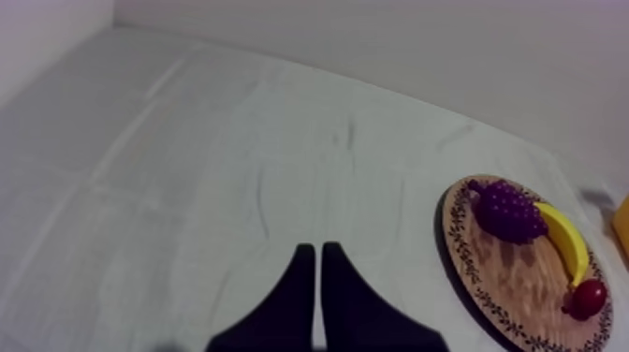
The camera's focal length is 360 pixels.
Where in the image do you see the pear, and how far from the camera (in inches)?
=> Not found.
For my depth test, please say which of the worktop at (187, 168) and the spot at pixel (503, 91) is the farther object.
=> spot at pixel (503, 91)
